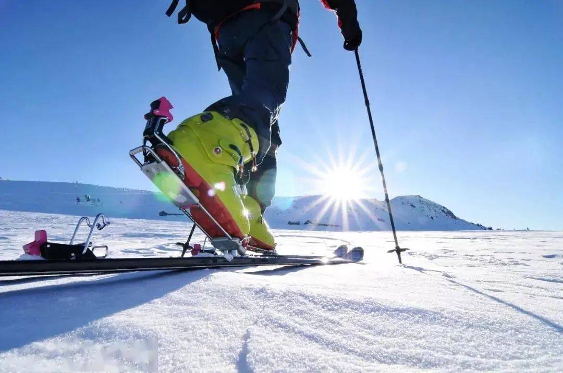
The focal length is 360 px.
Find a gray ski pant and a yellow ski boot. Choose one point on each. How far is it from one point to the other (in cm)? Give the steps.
Gray ski pant: pixel (257, 87), depth ≈ 106.1 cm
Yellow ski boot: pixel (215, 169), depth ≈ 91.8 cm
Offset in the image plane ≈ 26.9 cm
Depth offset = 106.1 − 91.8 = 14.3 cm
Total distance = √(offset in the image plane² + depth offset²) = √(26.9² + 14.3²) = 30.5 cm
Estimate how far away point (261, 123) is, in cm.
102.2
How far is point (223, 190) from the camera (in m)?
0.923
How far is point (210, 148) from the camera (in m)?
0.902
